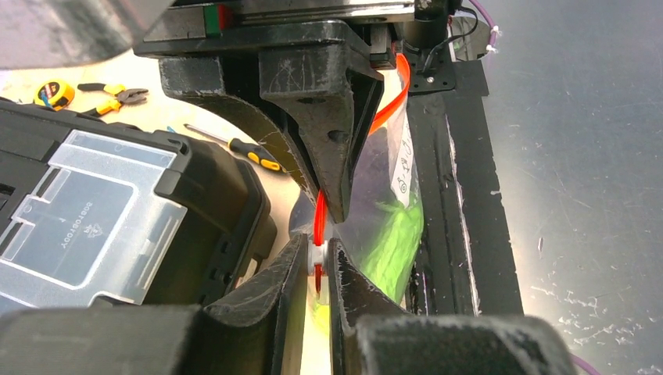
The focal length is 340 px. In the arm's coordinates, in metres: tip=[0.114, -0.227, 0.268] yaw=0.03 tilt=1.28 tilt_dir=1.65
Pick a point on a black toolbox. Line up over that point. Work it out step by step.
Black toolbox: pixel (137, 223)
Where the gripper would land: (365, 306)
Gap right in the picture ≈ -0.137 m
Gap up in the picture ≈ 0.033 m
Picture right, in the arm's axes = (cos(yaw), sin(yaw)) = (cos(0.03), sin(0.03)) = (1.000, 0.030)
Picture up, in the arm's axes = (-sin(yaw), cos(yaw)) = (-0.030, 1.000)
Move = gap right × picture right + gap up × picture up = -0.137 × (1.000, 0.030) + 0.033 × (-0.030, 1.000) = (-0.138, 0.029) m
New position = tip + move = (0.114, -0.227) + (-0.138, 0.029) = (-0.024, -0.198) m
Distance to move = √((-0.138)² + 0.029²) = 0.141 m
Lined up already (within 0.02 m)? 0.141 ≥ 0.02, so no
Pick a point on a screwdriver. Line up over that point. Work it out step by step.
Screwdriver: pixel (249, 150)
Where the gripper would land: (365, 306)
Gap right in the picture ≈ -0.151 m
Gap up in the picture ≈ 0.203 m
Picture right, in the arm's axes = (cos(yaw), sin(yaw)) = (cos(0.03), sin(0.03)) = (1.000, 0.030)
Picture up, in the arm's axes = (-sin(yaw), cos(yaw)) = (-0.030, 1.000)
Move = gap right × picture right + gap up × picture up = -0.151 × (1.000, 0.030) + 0.203 × (-0.030, 1.000) = (-0.157, 0.198) m
New position = tip + move = (0.114, -0.227) + (-0.157, 0.198) = (-0.043, -0.029) m
Distance to move = √((-0.157)² + 0.198²) = 0.253 m
Lined up already (within 0.02 m)? 0.253 ≥ 0.02, so no
